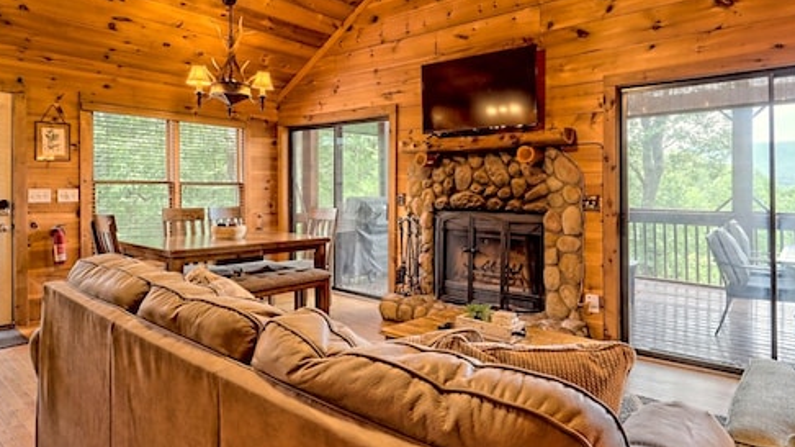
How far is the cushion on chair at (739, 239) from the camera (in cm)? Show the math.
Opposite edges: (726, 222), (751, 255)
True span ≈ 27.6 cm
Span in the image = sqrt((751 - 726)^2 + (255 - 222)^2) = 41 px
Focal length ≈ 500 px
Distance from the camera = focal length * true span / span in the image = 500 * 27.6 / 41 = 336.6 cm
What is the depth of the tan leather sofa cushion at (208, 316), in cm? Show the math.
Opposite edges: (149, 288), (259, 335)
True span ≈ 31.4 cm
Span in the image = sqrt((259 - 149)^2 + (335 - 288)^2) = 120 px
Distance from the camera = focal length * true span / span in the image = 500 * 31.4 / 120 = 130.8 cm
